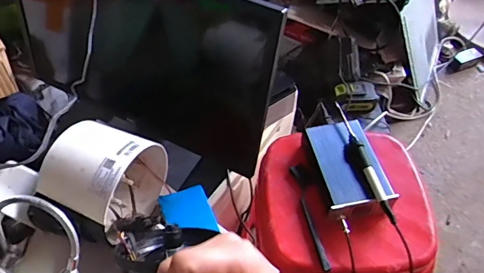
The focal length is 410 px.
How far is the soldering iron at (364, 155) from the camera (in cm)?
63.8
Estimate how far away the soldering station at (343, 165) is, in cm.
63.2
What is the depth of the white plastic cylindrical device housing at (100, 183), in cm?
54.4
